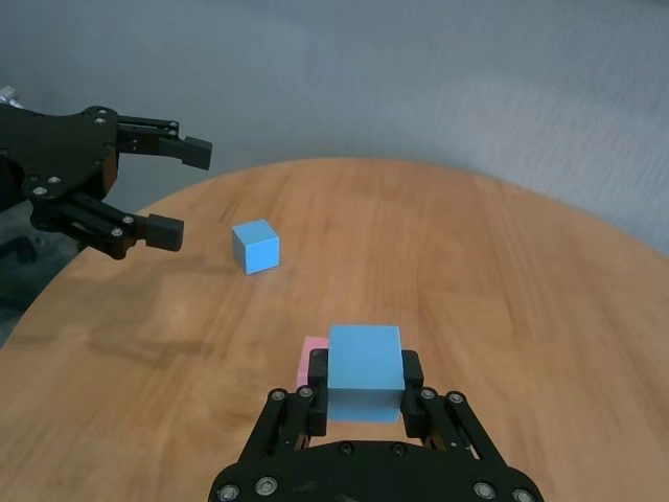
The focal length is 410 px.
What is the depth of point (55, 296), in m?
0.30
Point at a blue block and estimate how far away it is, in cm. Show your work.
Pixel: (366, 368)
Edge pixels: (365, 325), (365, 420)
Apparent size = 420 − 325 = 95 px
Physical size ≈ 3.6 cm
Distance from the camera = focal length × physical size / apparent size = 410 × 3.6 / 95 = 15.5 cm
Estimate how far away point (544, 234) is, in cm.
43.8
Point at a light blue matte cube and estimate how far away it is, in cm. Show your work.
Pixel: (254, 237)
Edge pixels: (250, 221), (262, 269)
Apparent size = √((262 − 250)² + (269 − 221)²) = 49 px
Physical size ≈ 4.1 cm
Distance from the camera = focal length × physical size / apparent size = 410 × 4.1 / 49 = 34.3 cm
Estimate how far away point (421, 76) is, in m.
0.54
